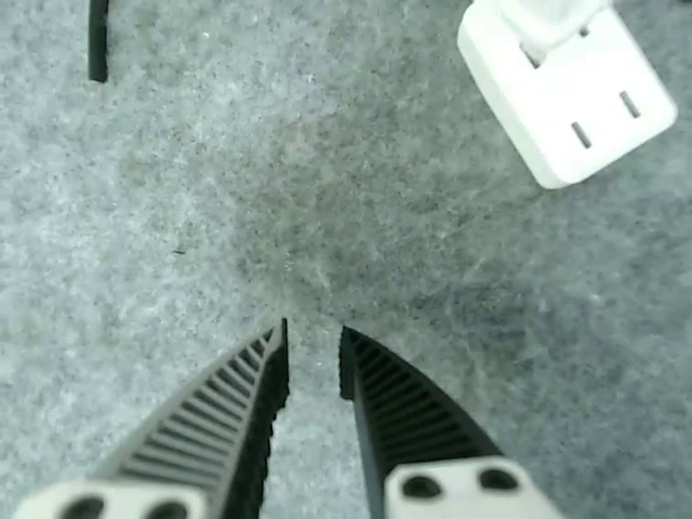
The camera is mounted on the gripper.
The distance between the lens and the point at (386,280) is 13 cm.
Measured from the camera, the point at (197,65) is 13 cm away.
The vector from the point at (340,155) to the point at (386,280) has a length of 3 cm.
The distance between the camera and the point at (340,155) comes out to 13 cm.
